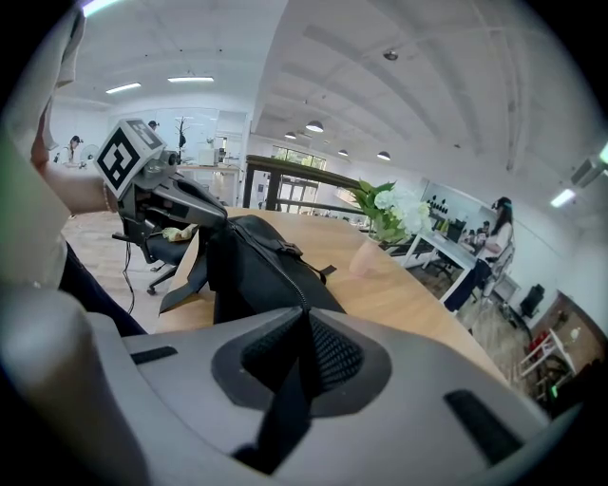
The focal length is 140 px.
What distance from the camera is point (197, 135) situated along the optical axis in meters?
2.96

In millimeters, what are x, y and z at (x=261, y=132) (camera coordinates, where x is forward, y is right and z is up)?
(4316, -1567, 3799)

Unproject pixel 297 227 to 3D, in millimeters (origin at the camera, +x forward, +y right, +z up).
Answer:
(637, -35, 50)

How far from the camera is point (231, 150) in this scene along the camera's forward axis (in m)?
3.86

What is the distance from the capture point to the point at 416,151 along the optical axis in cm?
396.4

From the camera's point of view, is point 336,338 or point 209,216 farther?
point 209,216

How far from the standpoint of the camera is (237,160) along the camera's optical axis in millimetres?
4087

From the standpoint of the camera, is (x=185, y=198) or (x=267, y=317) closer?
(x=267, y=317)

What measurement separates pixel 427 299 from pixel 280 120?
5966mm

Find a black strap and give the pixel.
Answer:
(285, 400)

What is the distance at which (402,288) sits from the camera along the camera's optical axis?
424 millimetres

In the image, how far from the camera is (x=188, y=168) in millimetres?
1644

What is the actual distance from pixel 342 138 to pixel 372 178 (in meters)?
1.97

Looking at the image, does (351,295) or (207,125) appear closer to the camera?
(351,295)

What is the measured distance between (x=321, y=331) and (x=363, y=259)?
362 mm

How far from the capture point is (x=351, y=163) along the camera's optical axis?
209.67 inches

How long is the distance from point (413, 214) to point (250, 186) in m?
0.78

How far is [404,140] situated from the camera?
4.01 meters
